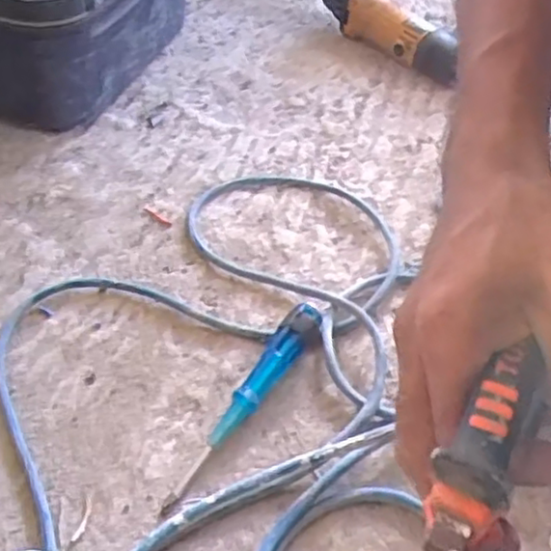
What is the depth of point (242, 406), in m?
0.510
